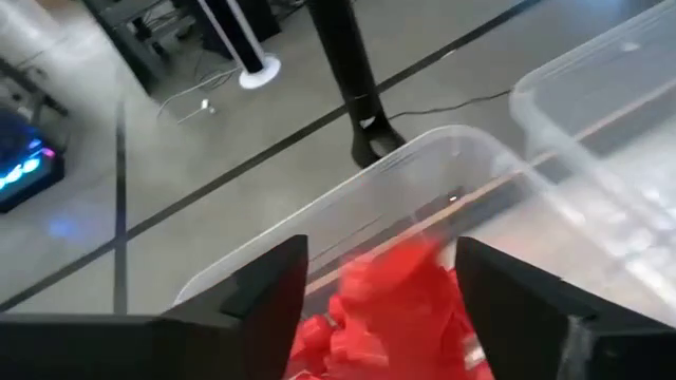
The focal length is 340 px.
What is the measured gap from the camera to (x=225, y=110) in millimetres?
2112

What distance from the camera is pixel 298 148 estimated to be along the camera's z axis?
1.73 metres

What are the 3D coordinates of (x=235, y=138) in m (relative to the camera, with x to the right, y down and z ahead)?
(-0.599, -0.308, 1.927)

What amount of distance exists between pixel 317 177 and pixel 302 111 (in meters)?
0.49

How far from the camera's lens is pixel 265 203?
1593mm

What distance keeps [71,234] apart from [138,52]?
57.06 inches

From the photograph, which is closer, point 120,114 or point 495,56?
point 495,56

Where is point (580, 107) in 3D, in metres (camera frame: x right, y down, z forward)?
(0.208, -0.075, 0.294)

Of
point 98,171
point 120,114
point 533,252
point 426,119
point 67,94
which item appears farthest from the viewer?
point 67,94

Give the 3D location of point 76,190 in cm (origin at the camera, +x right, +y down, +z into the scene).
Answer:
(-166.4, -1.8, 212.8)

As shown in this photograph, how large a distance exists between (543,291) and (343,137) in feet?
5.36

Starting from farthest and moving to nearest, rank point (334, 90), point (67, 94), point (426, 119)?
point (67, 94) → point (334, 90) → point (426, 119)

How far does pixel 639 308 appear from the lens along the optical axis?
0.893 feet

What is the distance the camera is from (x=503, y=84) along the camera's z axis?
1.58m

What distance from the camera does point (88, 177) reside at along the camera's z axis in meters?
2.17

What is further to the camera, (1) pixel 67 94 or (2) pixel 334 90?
(1) pixel 67 94

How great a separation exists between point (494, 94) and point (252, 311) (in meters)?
1.73

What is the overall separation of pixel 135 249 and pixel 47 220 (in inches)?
33.70

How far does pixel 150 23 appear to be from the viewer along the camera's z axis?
2702mm

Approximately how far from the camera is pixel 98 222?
1887 mm

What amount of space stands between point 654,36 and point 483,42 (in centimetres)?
172.2

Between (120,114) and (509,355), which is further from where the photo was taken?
(120,114)

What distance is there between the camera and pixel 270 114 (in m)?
1.95
